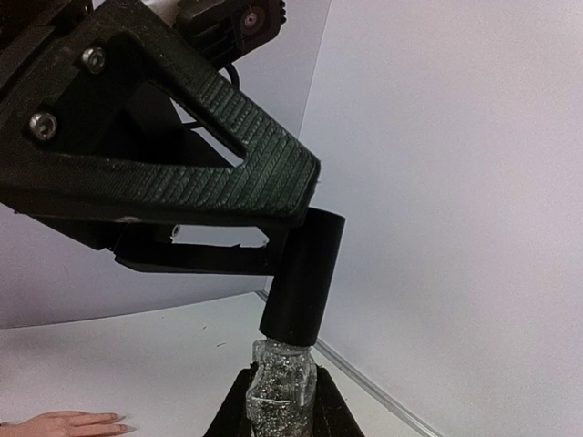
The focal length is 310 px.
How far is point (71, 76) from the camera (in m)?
0.060
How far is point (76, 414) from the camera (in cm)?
33.2
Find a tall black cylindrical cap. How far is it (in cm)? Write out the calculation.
Position in the image: (302, 272)
Opposite edges: (285, 342), (320, 210)
Size in the image = sqrt((320 - 285)^2 + (342 - 210)^2) = 137 px
Physical size ≈ 3.5 cm
Distance from the camera = focal length * physical size / size in the image = 310 * 3.5 / 137 = 7.9 cm
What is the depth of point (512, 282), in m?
0.399
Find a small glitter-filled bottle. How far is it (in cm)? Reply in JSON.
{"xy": [284, 378], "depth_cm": 7.1}
